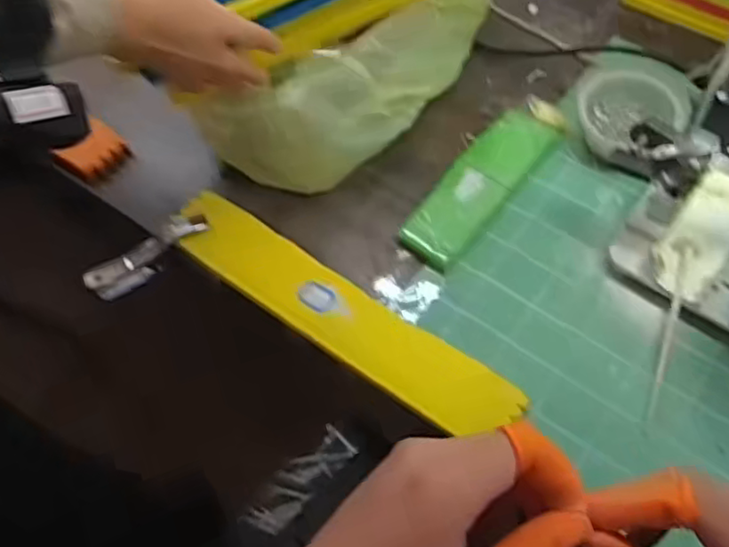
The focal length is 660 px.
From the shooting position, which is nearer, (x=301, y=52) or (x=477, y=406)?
(x=477, y=406)

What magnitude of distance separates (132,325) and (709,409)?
102.5 centimetres

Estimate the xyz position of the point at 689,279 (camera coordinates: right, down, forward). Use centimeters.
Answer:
(26.0, 0.5, 50.7)

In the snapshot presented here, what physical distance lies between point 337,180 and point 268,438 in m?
0.811

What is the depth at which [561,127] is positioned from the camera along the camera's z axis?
0.622 meters

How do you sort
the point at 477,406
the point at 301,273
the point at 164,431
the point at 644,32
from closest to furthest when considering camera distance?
the point at 477,406, the point at 301,273, the point at 644,32, the point at 164,431

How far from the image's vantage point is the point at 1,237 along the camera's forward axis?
108.8 cm

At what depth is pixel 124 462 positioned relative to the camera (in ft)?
4.028

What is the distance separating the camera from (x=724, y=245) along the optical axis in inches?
20.13

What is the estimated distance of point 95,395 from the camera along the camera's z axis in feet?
3.994

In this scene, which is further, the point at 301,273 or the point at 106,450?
the point at 106,450

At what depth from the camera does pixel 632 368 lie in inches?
19.99

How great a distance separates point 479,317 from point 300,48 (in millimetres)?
280

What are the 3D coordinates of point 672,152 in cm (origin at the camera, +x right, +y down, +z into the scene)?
(22.0, -8.6, 45.0)

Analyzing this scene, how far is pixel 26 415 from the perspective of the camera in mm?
1149

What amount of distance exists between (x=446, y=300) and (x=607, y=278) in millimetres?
138

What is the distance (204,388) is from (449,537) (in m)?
1.080

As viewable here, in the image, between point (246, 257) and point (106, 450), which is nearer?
point (246, 257)

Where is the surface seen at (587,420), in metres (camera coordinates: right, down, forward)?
(0.172, 0.113, 0.499)

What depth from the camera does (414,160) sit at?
2.070 feet

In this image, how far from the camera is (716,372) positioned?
0.493 meters

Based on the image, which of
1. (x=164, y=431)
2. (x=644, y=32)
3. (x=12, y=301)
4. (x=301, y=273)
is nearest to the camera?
(x=301, y=273)

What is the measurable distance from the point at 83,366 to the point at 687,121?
1.051 m
